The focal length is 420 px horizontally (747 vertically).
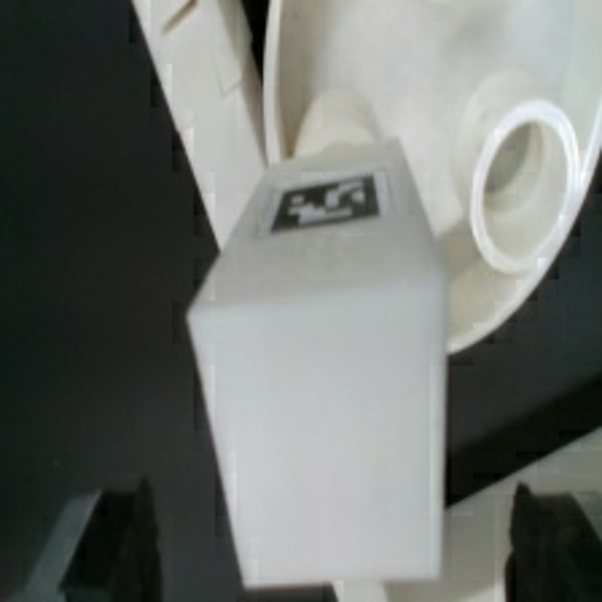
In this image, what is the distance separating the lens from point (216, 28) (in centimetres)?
11.9

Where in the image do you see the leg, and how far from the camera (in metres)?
[318, 377], 0.062 metres

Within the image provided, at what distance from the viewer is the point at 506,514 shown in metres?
0.194

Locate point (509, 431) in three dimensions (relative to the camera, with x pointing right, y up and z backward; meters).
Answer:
(0.095, -0.035, -0.199)

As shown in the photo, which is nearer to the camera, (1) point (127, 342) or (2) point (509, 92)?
(2) point (509, 92)

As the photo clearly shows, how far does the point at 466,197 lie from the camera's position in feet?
0.457

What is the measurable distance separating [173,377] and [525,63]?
154mm

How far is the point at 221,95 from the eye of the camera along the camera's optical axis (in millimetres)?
124

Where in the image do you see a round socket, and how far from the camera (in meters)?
[525, 178], 0.148 meters

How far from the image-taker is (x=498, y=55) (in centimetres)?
14.2

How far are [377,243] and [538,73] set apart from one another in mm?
103

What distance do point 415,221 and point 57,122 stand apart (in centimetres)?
14.1

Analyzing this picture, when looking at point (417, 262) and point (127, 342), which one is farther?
point (127, 342)

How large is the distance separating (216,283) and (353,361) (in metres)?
0.022

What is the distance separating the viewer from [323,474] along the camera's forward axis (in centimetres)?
6.7

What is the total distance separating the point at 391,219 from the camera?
73mm

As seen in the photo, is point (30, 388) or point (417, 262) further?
point (30, 388)

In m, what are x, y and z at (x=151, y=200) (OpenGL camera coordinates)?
(-0.060, 0.021, -0.165)

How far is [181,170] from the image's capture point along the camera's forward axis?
162mm
